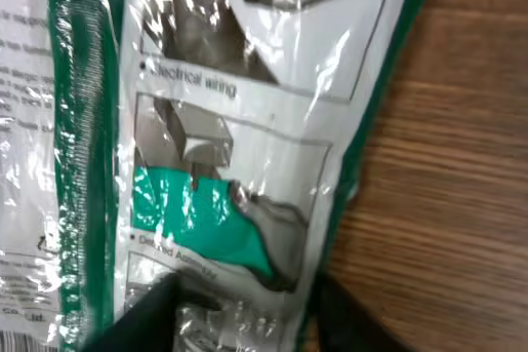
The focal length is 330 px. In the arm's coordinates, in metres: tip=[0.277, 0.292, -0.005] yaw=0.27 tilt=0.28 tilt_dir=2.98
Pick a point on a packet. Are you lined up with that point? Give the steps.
Packet: pixel (256, 61)
Where the gripper would land: (247, 288)
Error right in the picture ≈ 0.003 m
Error up in the picture ≈ 0.063 m
Picture right, in the arm's axes = (cos(yaw), sin(yaw)) = (cos(0.27), sin(0.27)) = (0.964, 0.267)
Picture up, in the arm's axes = (-sin(yaw), cos(yaw)) = (-0.267, 0.964)
Move = error right · picture right + error up · picture up = 0.003 · (0.964, 0.267) + 0.063 · (-0.267, 0.964) = (-0.014, 0.062) m
Goal = tip + move = (0.277, 0.292) + (-0.014, 0.062) = (0.263, 0.354) m
Length of the move = √((-0.014)² + 0.062²) = 0.064 m
Lined up (within 0.02 m)? 0.064 ≥ 0.02, so no
